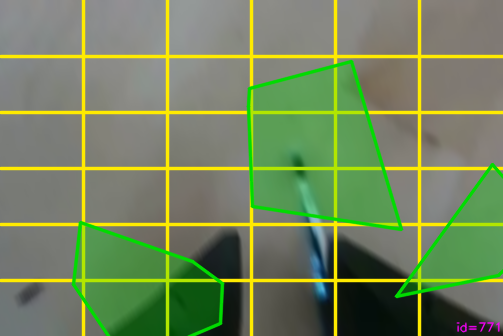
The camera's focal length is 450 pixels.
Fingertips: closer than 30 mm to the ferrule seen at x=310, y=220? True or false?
True.
